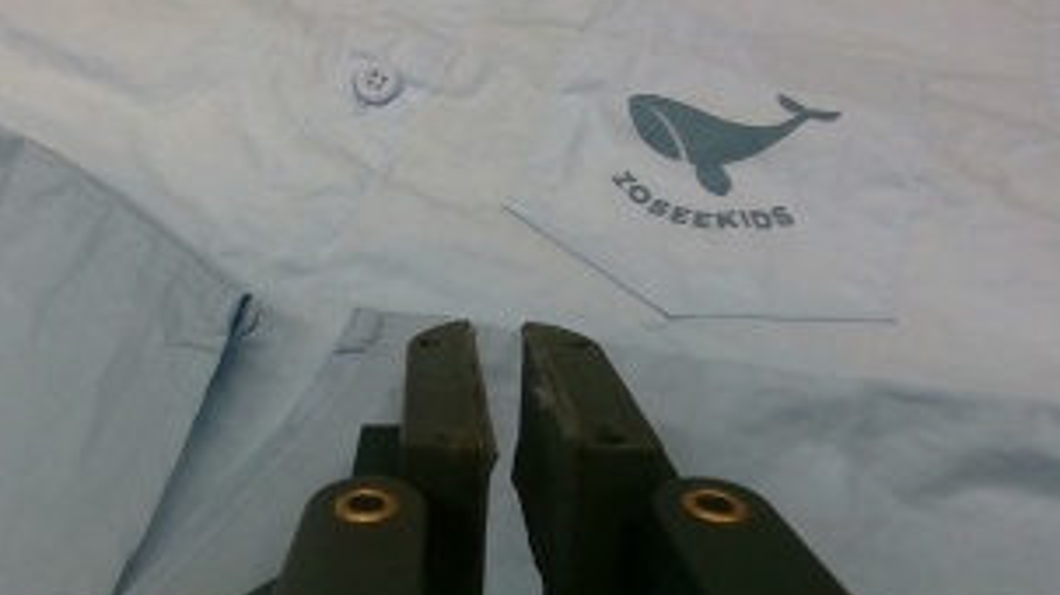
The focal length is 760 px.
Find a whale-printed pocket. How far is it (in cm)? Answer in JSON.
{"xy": [725, 162], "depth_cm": 18.1}
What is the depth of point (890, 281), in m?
0.164
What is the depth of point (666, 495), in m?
0.073
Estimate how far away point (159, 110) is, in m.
0.195
